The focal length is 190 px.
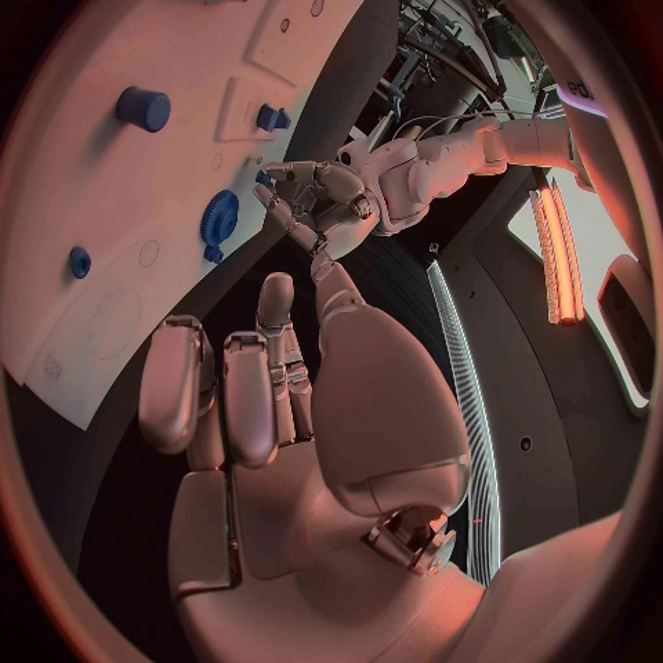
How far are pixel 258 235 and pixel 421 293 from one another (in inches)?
83.04

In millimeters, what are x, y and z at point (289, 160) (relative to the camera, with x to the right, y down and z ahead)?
(-69, -256, 289)

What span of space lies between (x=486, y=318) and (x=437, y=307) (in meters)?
0.757

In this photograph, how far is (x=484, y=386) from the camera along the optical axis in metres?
1.186

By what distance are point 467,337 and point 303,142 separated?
6.405ft

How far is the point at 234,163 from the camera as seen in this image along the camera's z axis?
0.547 feet

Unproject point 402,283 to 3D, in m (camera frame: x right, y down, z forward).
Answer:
(0.789, -0.395, 1.806)

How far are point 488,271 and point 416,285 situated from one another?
0.881 metres

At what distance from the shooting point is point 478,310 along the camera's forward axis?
1.535 meters

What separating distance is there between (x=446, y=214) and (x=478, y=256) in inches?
31.88

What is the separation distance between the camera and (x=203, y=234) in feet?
0.588

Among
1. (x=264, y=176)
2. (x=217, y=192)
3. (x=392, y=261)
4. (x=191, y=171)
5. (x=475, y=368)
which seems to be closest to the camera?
(x=191, y=171)

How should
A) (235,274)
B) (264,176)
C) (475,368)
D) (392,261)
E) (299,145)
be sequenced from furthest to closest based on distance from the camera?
1. (392,261)
2. (475,368)
3. (235,274)
4. (299,145)
5. (264,176)

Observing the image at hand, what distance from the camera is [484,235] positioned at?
1799mm

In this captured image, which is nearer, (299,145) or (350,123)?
(299,145)

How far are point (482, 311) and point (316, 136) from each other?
197.9 cm

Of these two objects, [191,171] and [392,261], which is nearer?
[191,171]

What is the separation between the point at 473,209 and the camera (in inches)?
83.25

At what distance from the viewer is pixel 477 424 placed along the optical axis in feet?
3.568

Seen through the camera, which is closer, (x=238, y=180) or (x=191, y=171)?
(x=191, y=171)

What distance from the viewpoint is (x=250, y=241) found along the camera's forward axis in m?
0.352

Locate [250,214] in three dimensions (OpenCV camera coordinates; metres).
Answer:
(-0.130, -0.161, 0.281)

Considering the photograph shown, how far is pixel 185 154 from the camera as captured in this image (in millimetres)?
101
